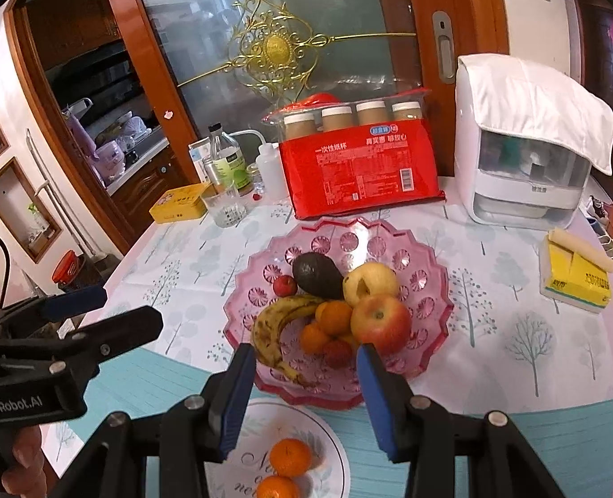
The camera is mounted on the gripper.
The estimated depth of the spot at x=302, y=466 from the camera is 21.1 cm.
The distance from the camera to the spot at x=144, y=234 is 69.0 cm.
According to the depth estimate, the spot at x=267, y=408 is 29.2 cm from the camera.
